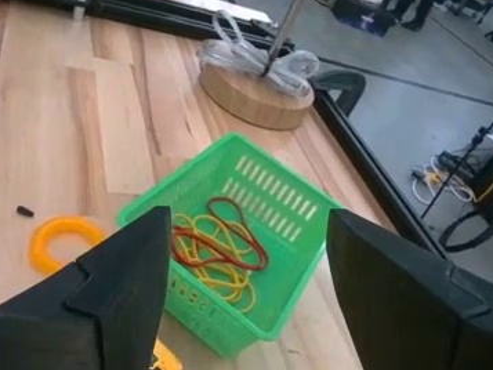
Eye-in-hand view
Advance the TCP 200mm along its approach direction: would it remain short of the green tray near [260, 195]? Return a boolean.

true

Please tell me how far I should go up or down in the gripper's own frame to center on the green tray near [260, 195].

down 114mm

